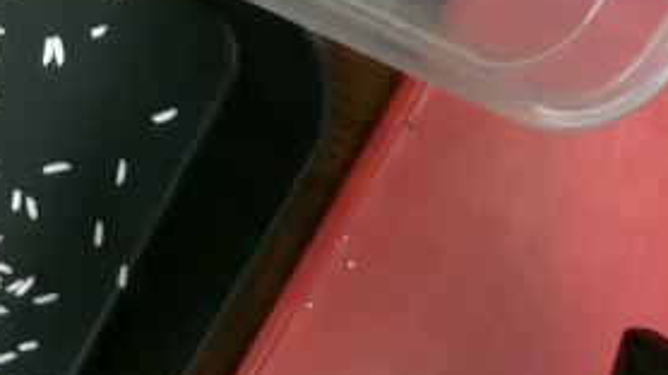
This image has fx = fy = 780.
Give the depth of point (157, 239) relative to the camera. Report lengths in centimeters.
Close to 21.1 cm.
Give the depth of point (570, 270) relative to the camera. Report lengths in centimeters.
Close to 27.1 cm.
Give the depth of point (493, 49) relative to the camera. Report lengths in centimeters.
Close to 11.9 cm.
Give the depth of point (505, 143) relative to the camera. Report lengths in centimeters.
Close to 24.1 cm.
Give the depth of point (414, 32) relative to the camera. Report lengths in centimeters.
Close to 10.5 cm.
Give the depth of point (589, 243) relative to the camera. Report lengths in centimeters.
Close to 26.9 cm.
